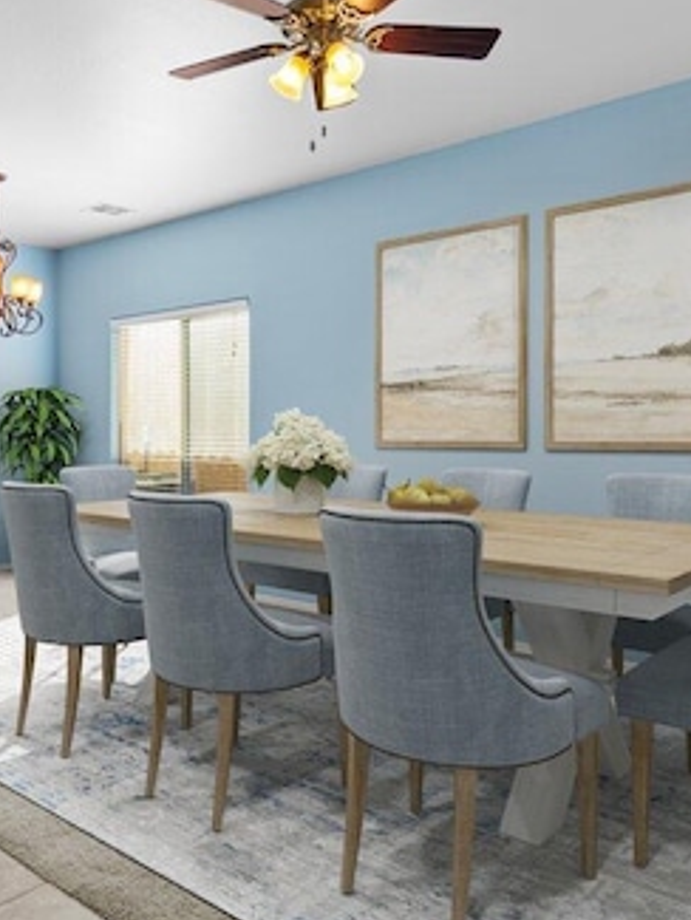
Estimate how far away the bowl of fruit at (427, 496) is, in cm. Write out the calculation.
Endpoints: (385, 497), (479, 502)
Physical size ≈ 32.6 cm
Apparent size = √((479 − 385)² + (502 − 497)²) = 94 px
Focal length ≈ 820 px
Depth = focal length × physical size ÷ apparent size = 820 × 32.6 ÷ 94 = 284.4 cm
